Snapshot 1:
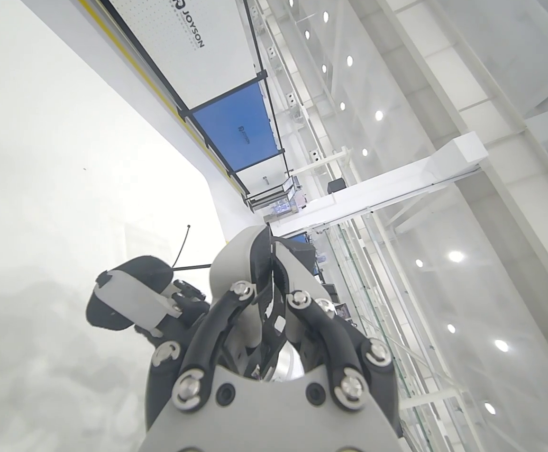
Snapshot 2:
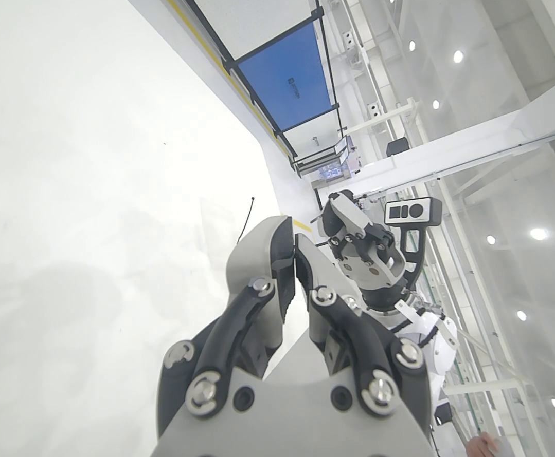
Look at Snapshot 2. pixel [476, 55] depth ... 2.61 m
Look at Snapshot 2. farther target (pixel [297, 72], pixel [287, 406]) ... Pixel [297, 72]
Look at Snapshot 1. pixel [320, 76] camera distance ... 4.76 m
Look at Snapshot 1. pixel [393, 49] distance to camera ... 2.97 m
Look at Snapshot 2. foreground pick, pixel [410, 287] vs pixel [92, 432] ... Pixel [92, 432]
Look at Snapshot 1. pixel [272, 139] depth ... 3.00 m
